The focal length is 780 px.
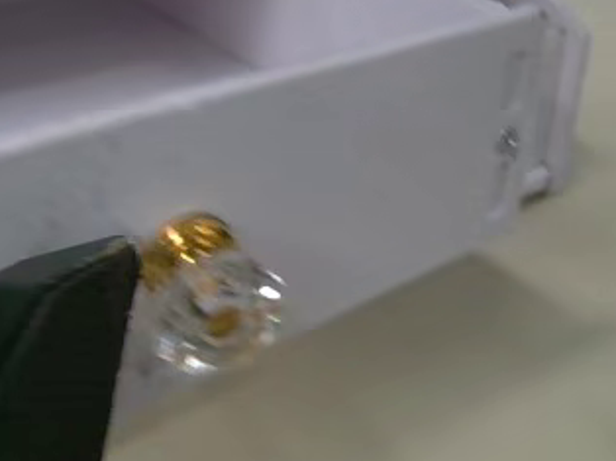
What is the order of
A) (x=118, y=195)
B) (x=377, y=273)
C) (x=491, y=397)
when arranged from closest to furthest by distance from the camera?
(x=118, y=195) < (x=377, y=273) < (x=491, y=397)

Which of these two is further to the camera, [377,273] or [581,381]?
[581,381]

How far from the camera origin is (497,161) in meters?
0.15

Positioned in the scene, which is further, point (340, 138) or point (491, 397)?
point (491, 397)

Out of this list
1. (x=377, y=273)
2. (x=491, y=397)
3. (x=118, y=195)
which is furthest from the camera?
(x=491, y=397)

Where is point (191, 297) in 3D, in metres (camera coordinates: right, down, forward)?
(-0.016, 0.009, 0.109)

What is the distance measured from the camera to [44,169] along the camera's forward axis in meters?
0.09

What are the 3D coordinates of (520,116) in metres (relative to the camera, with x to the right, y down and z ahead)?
(0.041, -0.022, 0.147)

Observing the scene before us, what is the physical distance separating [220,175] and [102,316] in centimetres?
3.2

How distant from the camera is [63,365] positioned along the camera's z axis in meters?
0.07

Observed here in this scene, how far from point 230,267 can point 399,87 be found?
0.04 m

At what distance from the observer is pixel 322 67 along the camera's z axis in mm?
114

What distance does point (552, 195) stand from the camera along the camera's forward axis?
308mm

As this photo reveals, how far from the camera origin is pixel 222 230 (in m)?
0.11

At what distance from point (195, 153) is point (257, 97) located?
0.039 feet

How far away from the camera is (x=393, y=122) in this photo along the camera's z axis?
0.13 meters

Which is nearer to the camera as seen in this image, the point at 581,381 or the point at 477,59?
the point at 477,59

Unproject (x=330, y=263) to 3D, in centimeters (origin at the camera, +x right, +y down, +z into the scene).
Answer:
(0.4, 0.6, 13.3)

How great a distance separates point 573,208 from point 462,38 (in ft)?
0.62

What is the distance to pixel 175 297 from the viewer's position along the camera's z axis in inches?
4.31

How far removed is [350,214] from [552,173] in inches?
7.03

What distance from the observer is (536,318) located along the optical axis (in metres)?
0.24

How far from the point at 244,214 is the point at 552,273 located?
0.572ft
